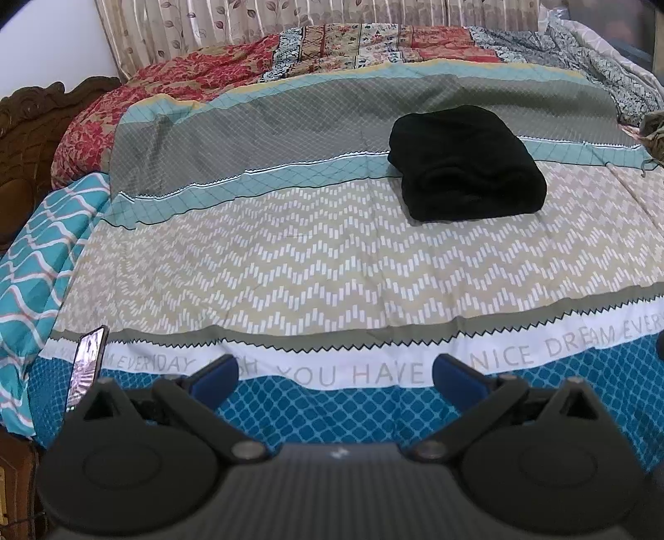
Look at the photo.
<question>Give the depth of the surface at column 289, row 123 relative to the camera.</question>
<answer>About 61.1cm from the camera.</answer>
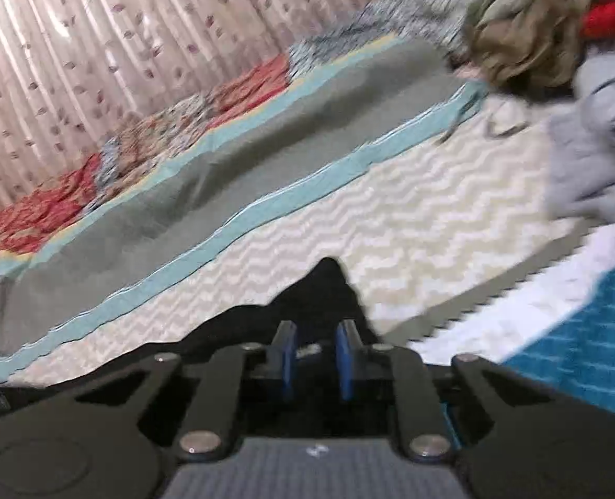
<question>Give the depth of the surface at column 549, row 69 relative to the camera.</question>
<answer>About 32.4cm from the camera.</answer>
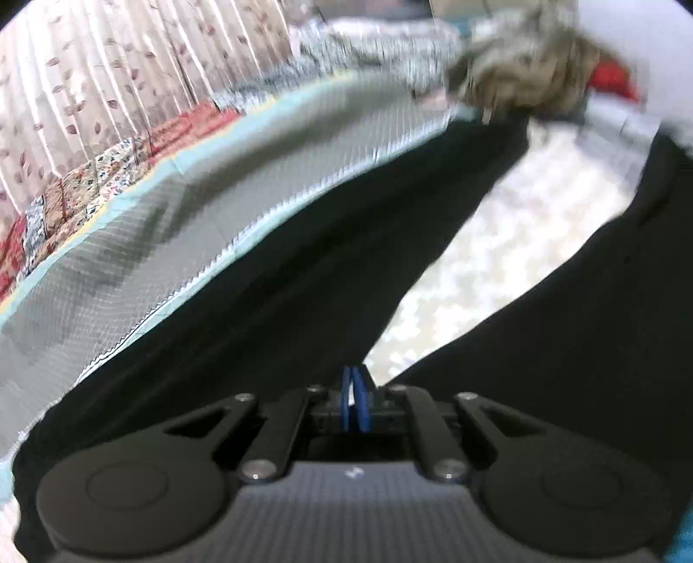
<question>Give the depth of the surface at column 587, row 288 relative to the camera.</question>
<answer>About 21.1cm from the camera.</answer>
